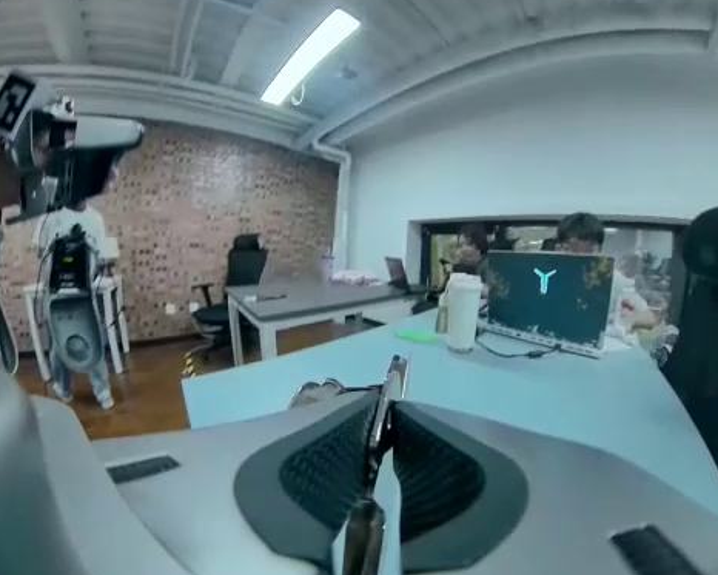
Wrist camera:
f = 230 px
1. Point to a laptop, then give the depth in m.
column 546, row 295, 0.52m
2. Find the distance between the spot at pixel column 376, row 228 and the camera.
2.72m
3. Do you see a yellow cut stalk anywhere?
No
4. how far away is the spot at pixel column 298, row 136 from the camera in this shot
2.59m
